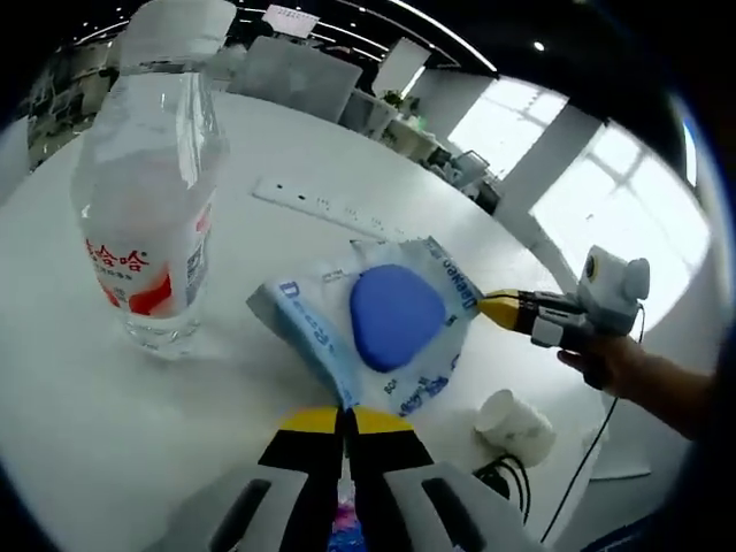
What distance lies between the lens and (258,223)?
23.3cm

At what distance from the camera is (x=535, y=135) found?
2044 millimetres

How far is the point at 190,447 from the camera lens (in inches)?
3.96

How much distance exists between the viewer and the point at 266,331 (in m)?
0.173

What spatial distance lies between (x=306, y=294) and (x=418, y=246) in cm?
14.4

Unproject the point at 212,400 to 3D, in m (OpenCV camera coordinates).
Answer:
(-0.093, 0.069, 0.126)

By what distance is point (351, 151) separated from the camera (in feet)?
1.601

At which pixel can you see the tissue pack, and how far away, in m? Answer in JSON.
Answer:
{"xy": [391, 328], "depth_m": 0.165}

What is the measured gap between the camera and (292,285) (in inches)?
5.49

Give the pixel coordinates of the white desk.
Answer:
(69,391)

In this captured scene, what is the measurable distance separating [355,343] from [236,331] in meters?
0.088

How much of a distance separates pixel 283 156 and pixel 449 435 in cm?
43.5

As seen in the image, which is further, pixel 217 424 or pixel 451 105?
pixel 451 105

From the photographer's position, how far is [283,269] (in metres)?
0.213

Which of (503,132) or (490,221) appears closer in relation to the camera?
(490,221)

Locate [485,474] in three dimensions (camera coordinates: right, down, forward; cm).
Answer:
(12.8, 18.0, 16.7)

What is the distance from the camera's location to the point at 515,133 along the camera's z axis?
2.341 meters

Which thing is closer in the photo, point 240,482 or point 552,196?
point 240,482

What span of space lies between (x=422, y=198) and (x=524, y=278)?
352 millimetres
